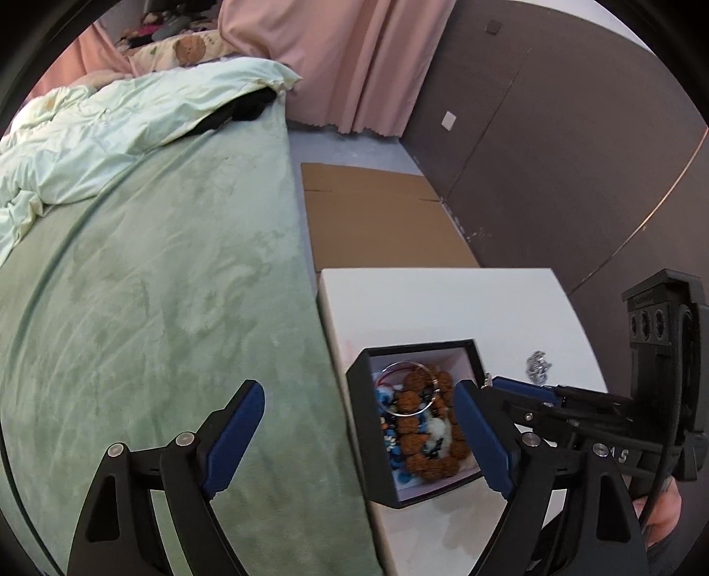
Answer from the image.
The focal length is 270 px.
1. The surface at (396,494) vs the surface at (460,153): is the first one nearer the camera?
yep
2. I wonder if the surface at (472,172) is further away from the camera than the surface at (149,169).
yep
3. What's the distance from my viewpoint to the surface at (228,241)?
283 millimeters
4. What depth does the camera see the surface at (224,156) at?
374 millimeters
5. Please tell me the depth of the surface at (338,243) as seen from the camera.
937 millimeters
6. How far is the surface at (396,494) located from the surface at (224,156)?
508 millimeters
7. Estimate how far the surface at (228,241) lies from the surface at (338,243) in the physical scene.
676 millimeters
